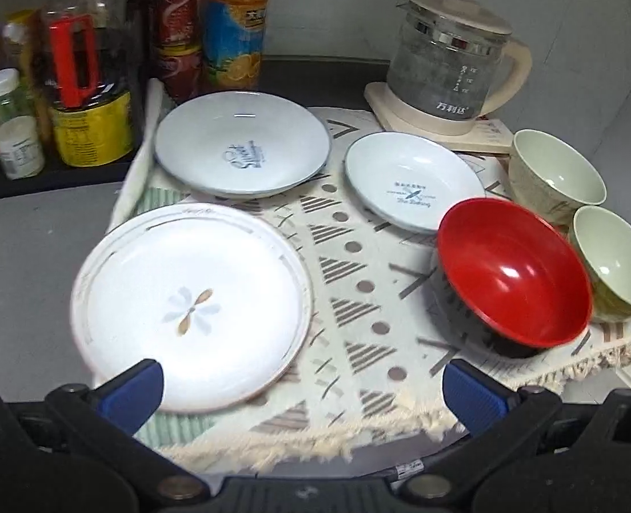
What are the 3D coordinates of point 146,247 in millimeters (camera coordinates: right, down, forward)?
(-153, -8, 367)

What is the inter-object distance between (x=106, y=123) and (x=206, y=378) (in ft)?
0.885

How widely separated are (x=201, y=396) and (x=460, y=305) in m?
0.230

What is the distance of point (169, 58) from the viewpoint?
0.478m

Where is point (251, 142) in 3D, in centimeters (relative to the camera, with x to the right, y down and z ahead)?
(-7.8, -13.9, 50.5)

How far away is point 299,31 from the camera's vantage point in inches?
22.60

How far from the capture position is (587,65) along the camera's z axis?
752 millimetres

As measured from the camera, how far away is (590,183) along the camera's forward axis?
50.5 cm

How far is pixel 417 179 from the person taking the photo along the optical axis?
511mm

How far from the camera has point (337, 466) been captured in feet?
1.083

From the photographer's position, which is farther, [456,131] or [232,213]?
[456,131]

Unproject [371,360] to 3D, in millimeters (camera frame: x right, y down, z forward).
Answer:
(48, 88, 355)

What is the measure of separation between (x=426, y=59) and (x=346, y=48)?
0.179 metres

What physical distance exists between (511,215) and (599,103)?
2.574ft

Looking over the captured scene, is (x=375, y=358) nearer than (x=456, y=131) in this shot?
Yes

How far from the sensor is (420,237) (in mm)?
452

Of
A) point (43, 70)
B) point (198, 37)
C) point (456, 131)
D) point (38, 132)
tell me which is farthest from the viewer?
point (456, 131)

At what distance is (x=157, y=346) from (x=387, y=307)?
8.18 inches

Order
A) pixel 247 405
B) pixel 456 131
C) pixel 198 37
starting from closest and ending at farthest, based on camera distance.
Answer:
1. pixel 247 405
2. pixel 198 37
3. pixel 456 131

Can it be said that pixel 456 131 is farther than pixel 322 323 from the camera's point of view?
Yes

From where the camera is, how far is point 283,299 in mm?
360

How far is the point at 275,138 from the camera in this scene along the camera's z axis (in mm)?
511

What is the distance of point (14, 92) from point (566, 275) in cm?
60.1
